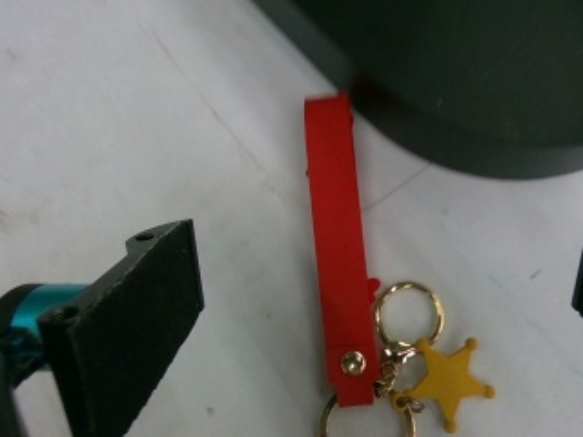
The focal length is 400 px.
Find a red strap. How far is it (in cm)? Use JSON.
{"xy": [343, 277], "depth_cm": 12.1}
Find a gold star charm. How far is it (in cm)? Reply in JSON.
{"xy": [447, 385], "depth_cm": 12.4}
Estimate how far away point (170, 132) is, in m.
0.151
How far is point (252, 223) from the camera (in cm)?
14.0
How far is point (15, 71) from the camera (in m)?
0.162
